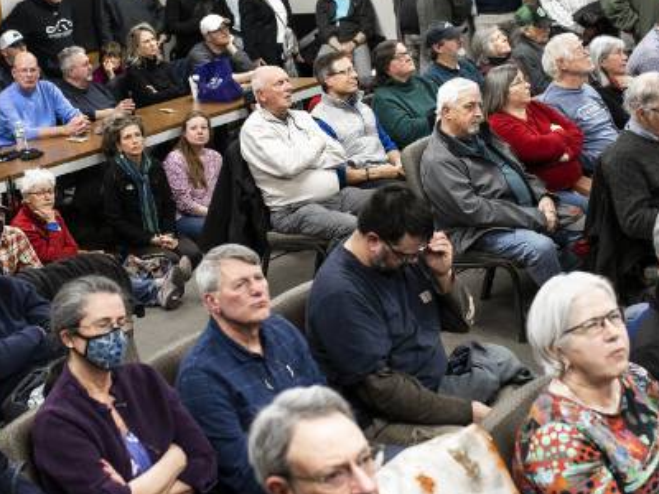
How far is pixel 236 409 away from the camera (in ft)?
12.1

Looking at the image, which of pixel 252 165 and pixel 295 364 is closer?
pixel 295 364

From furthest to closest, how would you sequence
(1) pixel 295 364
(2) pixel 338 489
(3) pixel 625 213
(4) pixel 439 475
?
(3) pixel 625 213
(1) pixel 295 364
(4) pixel 439 475
(2) pixel 338 489

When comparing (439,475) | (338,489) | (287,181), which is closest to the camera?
(338,489)

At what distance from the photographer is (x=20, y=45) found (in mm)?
9839

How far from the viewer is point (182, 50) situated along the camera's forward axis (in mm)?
11520

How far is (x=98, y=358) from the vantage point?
345 cm

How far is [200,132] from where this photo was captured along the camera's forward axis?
747 cm

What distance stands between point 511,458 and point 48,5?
7.91 meters

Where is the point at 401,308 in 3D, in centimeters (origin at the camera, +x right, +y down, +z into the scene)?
(21, 18, 423)

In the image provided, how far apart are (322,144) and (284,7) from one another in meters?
5.08

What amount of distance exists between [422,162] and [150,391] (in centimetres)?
283

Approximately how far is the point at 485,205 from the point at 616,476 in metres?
2.90

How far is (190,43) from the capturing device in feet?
37.7

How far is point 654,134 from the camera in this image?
5710 mm

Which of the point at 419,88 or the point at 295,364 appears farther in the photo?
the point at 419,88

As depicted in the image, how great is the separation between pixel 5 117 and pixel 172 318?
2360 millimetres

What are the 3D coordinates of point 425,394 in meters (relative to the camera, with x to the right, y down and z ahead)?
(0.27, 0.41, 4.07)

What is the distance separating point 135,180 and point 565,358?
4099mm

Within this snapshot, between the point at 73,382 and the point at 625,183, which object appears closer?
the point at 73,382

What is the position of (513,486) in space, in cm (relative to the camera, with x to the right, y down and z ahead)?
(40, 53, 320)

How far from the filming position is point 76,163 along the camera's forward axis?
7355 mm

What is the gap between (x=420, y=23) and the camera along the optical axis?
36.9 ft
